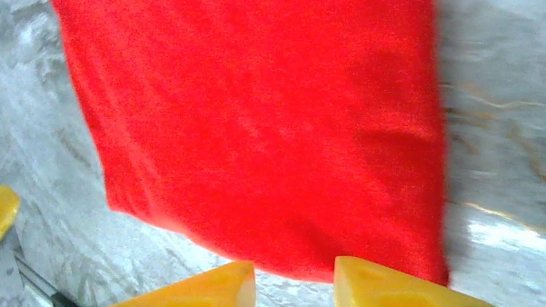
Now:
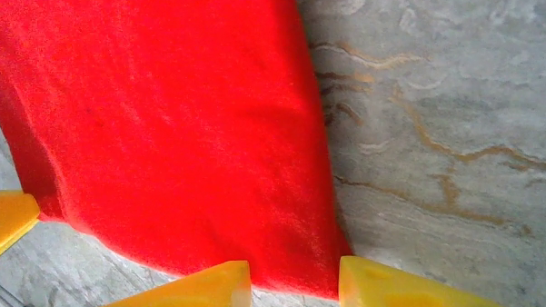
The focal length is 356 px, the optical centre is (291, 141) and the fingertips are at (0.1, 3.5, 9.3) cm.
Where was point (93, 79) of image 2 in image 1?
[205, 91]
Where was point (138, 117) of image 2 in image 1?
[251, 129]
